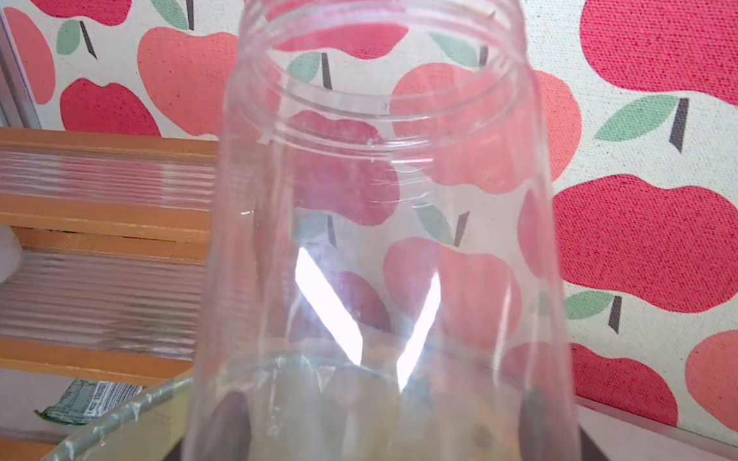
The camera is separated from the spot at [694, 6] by 325 mm.
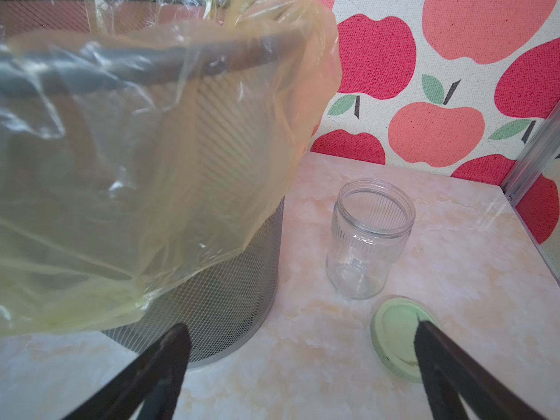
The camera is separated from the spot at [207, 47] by 74 mm.
